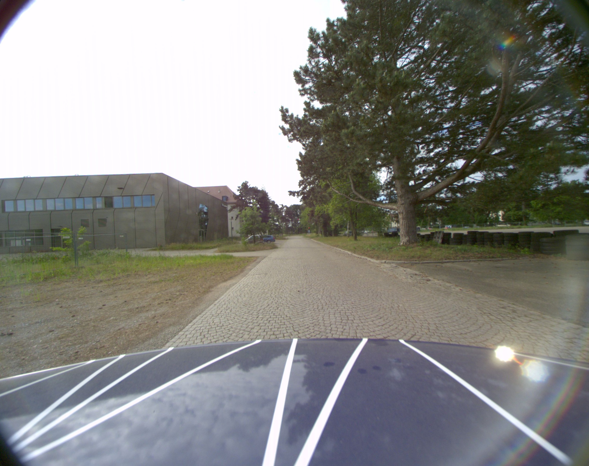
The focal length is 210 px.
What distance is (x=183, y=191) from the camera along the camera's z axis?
3249cm

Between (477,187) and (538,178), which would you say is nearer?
(538,178)

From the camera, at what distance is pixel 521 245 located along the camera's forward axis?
37.9 feet

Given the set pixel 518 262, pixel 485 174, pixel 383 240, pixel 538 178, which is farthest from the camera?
pixel 383 240

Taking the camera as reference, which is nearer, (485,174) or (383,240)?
(485,174)

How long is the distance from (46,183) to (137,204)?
38.2ft

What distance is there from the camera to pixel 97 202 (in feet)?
91.2

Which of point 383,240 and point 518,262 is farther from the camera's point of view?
point 383,240

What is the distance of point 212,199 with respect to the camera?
4410 cm

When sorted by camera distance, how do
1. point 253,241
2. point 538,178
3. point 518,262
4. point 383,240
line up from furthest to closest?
1. point 253,241
2. point 383,240
3. point 518,262
4. point 538,178

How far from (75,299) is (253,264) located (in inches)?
272

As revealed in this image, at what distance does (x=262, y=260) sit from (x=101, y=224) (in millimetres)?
27848

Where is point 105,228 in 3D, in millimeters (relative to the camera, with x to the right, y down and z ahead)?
(-25133, -907, 27385)

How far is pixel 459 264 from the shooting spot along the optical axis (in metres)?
8.71

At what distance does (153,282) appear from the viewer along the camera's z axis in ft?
25.8

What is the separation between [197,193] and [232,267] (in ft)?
102

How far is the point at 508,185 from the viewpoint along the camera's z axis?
19.5 ft

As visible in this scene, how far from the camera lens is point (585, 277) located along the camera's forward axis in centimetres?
612

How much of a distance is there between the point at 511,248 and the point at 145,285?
16907mm

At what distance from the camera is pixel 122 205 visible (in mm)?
27481

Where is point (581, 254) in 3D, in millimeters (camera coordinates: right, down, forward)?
(10880, 734, 7882)

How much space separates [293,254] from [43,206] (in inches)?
1397

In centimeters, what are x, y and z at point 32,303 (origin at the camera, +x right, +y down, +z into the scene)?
(-673, 174, 528)
